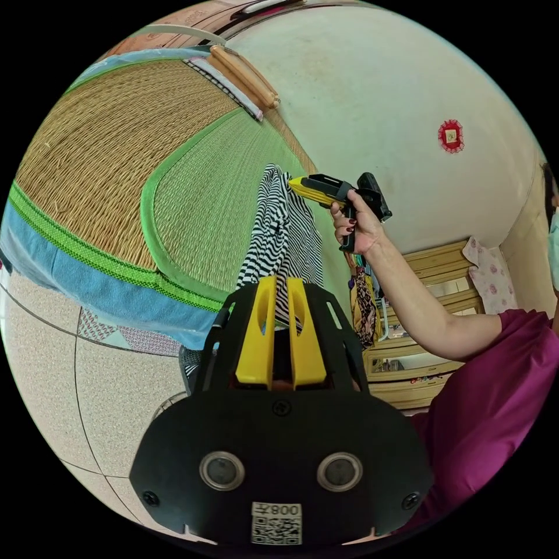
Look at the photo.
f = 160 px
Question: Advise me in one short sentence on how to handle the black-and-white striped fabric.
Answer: Pinch the fabric gently by an edge and lift it slowly so that it doesn't snag or slip.

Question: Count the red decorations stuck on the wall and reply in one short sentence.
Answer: There is one red decoration on the wall.

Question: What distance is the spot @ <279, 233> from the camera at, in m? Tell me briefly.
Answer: The depth is 0.340 m.

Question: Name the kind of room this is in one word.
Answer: Bedroom

